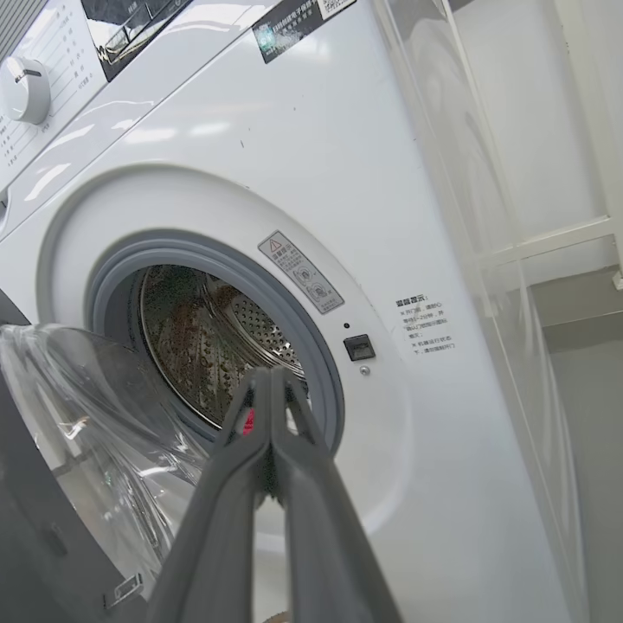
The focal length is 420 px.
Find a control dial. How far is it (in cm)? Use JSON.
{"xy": [25, 90], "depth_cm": 36.1}
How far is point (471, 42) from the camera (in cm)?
102.3
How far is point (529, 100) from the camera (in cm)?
103.5
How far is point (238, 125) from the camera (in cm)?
30.6
